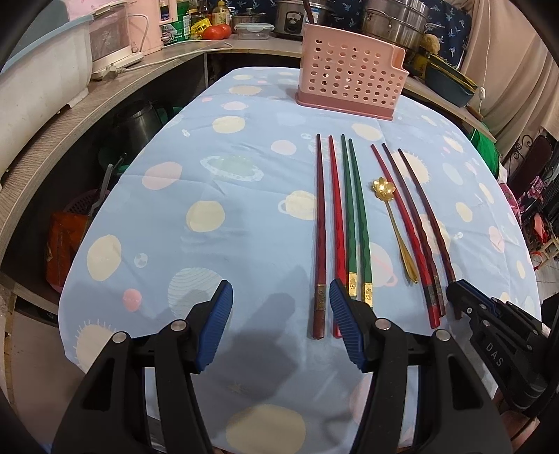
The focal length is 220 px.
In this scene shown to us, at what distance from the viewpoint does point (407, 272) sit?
16.5cm

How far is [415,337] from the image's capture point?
0.07 meters

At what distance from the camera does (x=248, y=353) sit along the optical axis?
0.407 ft

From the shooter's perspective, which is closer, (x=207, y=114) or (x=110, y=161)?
(x=207, y=114)

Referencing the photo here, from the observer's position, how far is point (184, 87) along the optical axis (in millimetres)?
560

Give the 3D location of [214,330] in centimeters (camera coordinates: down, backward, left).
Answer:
(4.5, -8.3, 2.8)

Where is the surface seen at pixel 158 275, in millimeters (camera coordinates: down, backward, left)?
(39, -147, 95)

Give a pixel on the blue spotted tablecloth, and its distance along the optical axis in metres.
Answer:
[209,195], 0.194 metres

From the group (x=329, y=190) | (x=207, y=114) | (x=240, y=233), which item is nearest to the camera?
(x=240, y=233)

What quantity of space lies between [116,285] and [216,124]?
237mm

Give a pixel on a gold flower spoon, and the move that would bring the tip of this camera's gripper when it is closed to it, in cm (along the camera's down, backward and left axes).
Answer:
(394,223), offset (-3.8, -6.4, -11.5)

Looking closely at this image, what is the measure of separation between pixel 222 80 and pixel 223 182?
338 mm

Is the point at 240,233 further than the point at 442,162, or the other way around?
the point at 442,162

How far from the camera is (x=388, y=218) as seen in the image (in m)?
0.20

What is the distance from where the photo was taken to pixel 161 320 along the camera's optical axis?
0.421 ft

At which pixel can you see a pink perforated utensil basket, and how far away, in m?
(349, 83), 0.277 m

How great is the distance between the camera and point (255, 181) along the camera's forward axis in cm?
20.8

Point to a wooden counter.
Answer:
(104, 91)

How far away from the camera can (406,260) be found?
0.556 ft

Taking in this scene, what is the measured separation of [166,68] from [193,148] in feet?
0.86

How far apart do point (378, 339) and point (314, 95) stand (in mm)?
352
